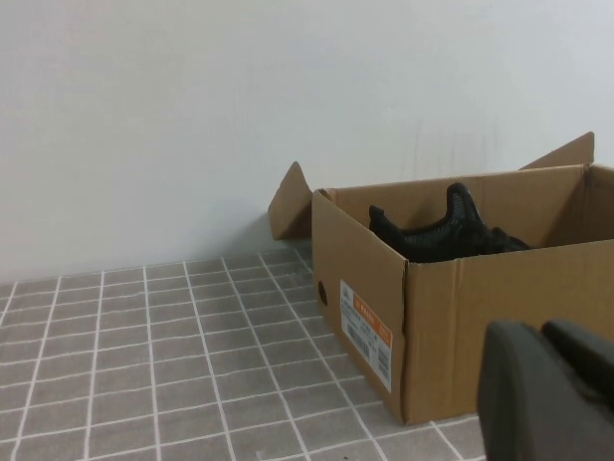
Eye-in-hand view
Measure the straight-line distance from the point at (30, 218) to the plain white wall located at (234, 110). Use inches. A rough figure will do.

approximately 11 in

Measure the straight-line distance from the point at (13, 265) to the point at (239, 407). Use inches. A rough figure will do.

approximately 16 in

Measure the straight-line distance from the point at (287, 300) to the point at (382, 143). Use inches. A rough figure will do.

approximately 11 in

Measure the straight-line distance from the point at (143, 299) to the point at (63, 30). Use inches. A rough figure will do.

approximately 12 in

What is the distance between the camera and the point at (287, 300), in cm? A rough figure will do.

approximately 65 cm

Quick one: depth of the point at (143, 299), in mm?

approximately 667 mm

